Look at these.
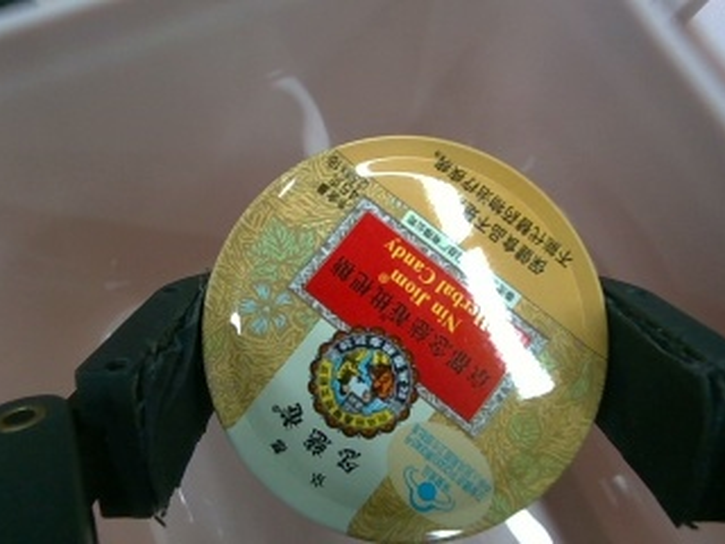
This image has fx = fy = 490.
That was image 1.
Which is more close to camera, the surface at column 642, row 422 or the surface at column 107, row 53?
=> The surface at column 642, row 422.
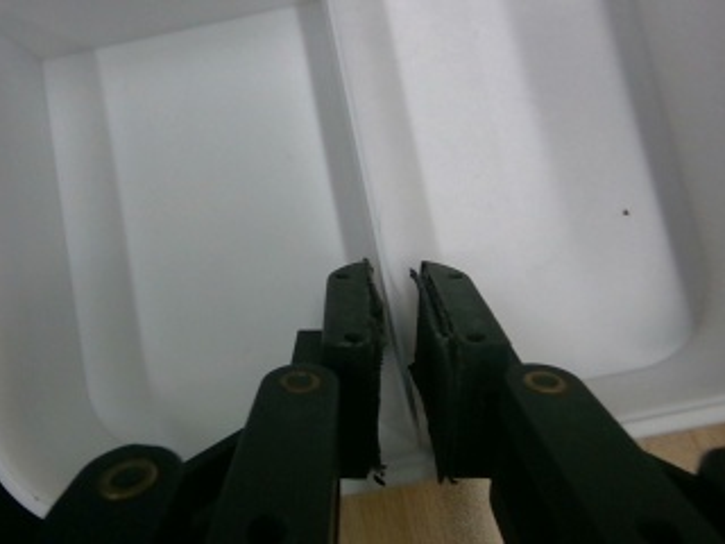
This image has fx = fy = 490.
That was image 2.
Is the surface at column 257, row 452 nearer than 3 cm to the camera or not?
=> no
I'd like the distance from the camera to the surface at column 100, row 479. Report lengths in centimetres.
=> It's about 5.5 cm away.
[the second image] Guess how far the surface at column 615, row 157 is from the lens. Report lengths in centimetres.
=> Its depth is about 16.8 cm.
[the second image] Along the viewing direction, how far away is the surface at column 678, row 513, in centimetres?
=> Depth: 4.9 cm.
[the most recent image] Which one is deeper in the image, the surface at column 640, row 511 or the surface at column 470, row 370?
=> I'd go with the surface at column 470, row 370.
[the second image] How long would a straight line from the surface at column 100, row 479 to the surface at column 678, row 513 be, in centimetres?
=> Looks like 6.1 cm.
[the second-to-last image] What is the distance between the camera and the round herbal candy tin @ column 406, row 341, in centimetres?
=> Roughly 7.8 cm.
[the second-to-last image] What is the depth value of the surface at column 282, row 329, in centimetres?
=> Estimated at 7.8 cm.
